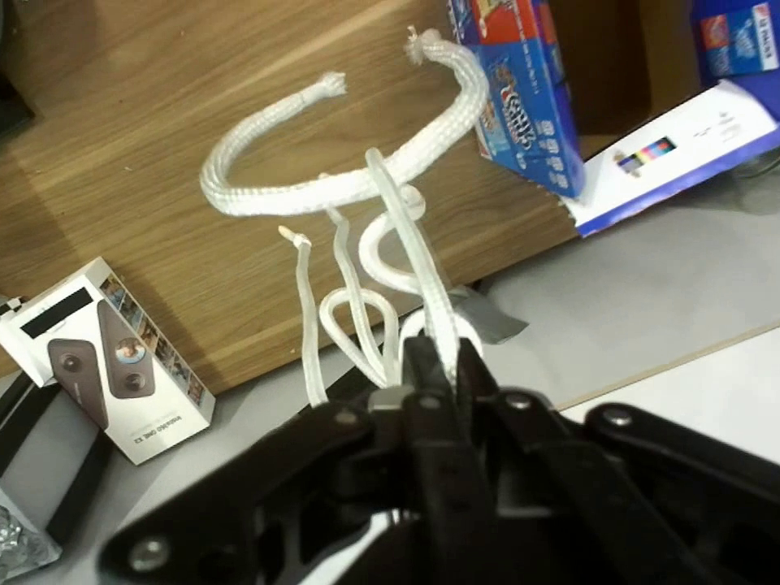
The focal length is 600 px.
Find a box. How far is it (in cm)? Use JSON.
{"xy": [81, 338], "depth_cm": 66.9}
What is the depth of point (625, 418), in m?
0.119
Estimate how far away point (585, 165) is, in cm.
49.2
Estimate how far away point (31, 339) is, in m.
0.666
